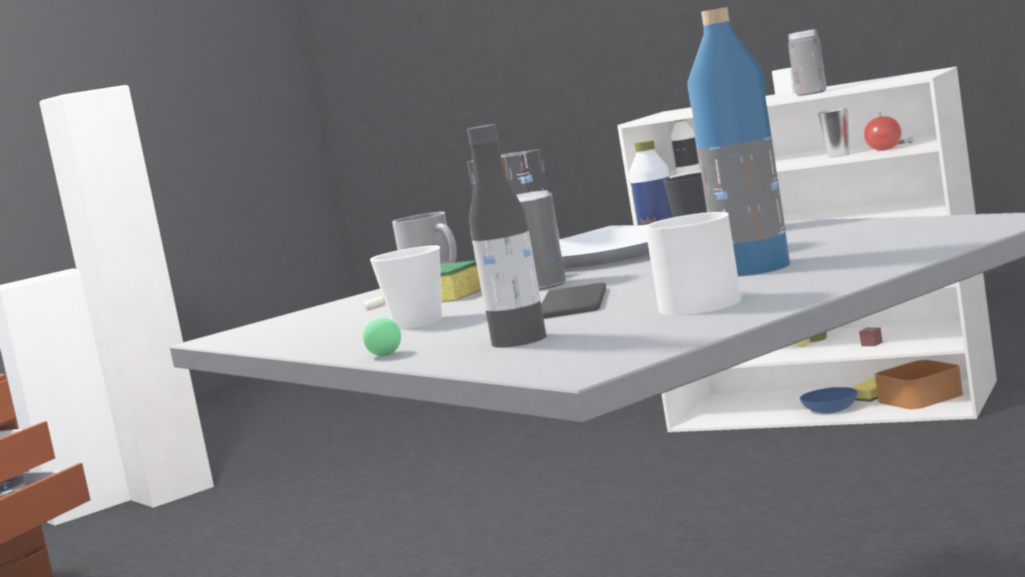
Question: How far away does the spot at pixel <263, 189> sit from the point where this was shot (m)?
Answer: About 5.43 m.

Question: For this image, determine the depth of the bottle located at <737, 147>. Answer in m.
Answer: About 1.66 m.

Question: camera to the phone located at <573, 300> distance pls
Answer in m.
Answer: About 1.68 m.

Question: How far apart are the phone located at <573, 300> and the mug located at <693, 263> in real space, point to point (m)?
Answer: About 0.22 m.

Question: Depth comparison between the mug located at <693, 263> and the spot at pixel <777, 503>: which is farther?
Answer: The spot at pixel <777, 503>.

Question: Estimate the camera's range to the plate located at <602, 244>. Answer in m.
Answer: About 2.13 m.

